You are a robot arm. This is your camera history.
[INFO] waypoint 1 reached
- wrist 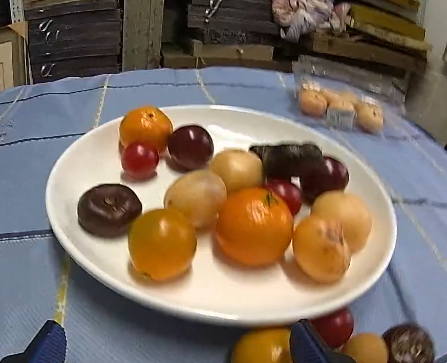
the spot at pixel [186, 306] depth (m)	0.126
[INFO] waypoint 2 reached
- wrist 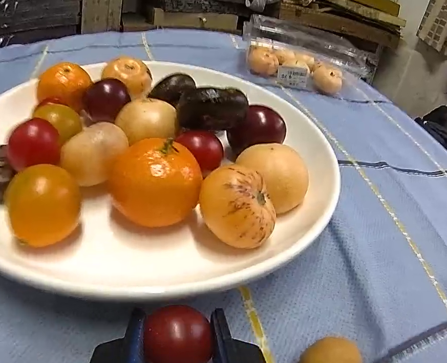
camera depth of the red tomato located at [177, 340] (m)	0.098
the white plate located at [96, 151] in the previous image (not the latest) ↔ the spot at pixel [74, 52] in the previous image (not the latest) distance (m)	1.130
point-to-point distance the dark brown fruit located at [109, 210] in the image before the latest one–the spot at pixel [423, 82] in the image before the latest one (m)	1.835
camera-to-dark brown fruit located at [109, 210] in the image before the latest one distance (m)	0.186
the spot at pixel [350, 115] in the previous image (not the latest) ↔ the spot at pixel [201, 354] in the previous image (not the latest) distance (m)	0.389
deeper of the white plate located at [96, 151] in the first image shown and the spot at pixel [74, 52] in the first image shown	spot at pixel [74, 52] in the first image shown
